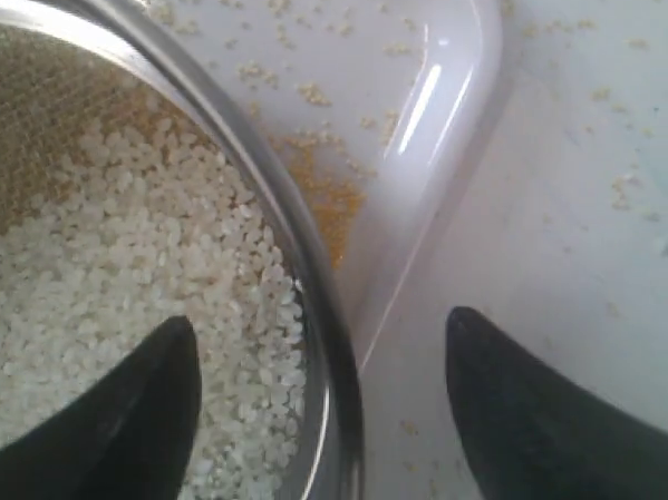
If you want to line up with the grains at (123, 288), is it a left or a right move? Left
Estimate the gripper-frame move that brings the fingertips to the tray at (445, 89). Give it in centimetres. Right by 3.5 cm, up by 5.3 cm, forward by 4.6 cm
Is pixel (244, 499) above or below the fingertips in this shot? Below
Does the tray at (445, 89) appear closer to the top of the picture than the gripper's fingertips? Yep
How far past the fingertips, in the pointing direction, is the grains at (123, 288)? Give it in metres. 0.033 m
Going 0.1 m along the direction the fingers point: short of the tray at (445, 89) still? Nope
